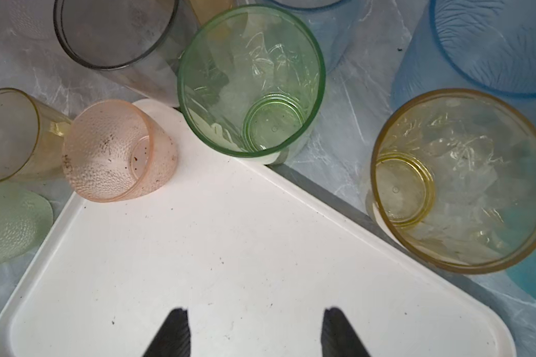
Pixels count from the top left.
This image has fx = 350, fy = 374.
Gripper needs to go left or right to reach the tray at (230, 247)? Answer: left
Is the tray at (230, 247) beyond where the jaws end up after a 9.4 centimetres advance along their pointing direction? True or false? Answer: true
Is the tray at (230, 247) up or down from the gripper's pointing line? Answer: down
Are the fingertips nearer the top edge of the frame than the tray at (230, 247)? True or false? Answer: false
